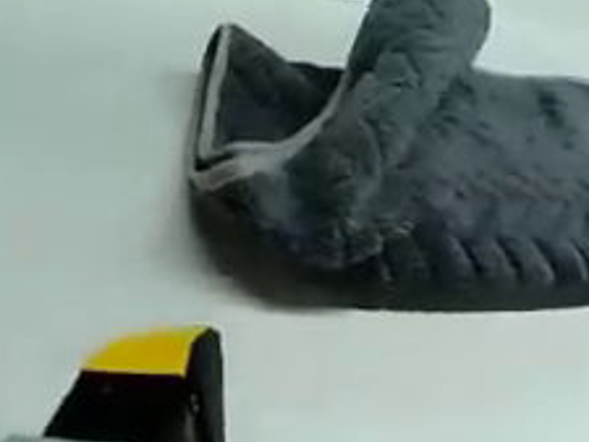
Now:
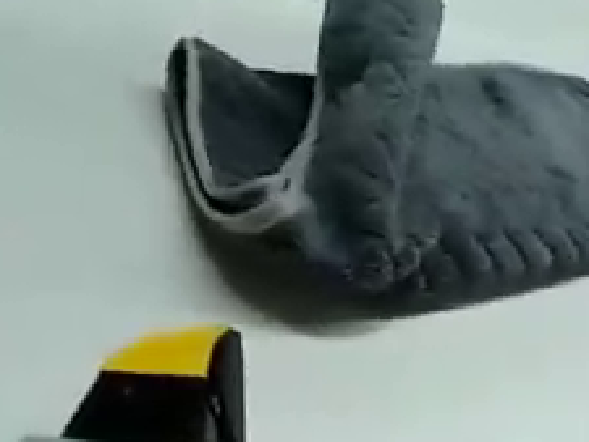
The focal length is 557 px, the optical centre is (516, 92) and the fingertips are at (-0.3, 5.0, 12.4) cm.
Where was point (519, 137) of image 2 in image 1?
[557, 148]
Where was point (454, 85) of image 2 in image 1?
[501, 92]
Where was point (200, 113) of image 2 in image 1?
[220, 95]
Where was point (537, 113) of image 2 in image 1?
[588, 129]
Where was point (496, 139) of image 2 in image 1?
[527, 148]
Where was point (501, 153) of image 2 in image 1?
[529, 161]
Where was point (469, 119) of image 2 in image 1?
[505, 125]
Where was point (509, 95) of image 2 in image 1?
[563, 108]
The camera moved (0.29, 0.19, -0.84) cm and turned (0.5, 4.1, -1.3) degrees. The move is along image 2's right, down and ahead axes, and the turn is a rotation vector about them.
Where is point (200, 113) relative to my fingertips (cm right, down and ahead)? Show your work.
Same point in image 1: (220, 95)
Lens distortion: too large to triangulate
Depth by eye ≈ 22.2 cm
Right of the camera ≈ -14.3 cm
Down from the camera ≈ 1.0 cm
Offset = (right, down, depth) - fingertips = (-14.3, 1.0, 22.2) - (-0.3, 5.0, 12.4) = (-14.0, -4.0, 9.8) cm
Would closing now pinch that exact spot? no
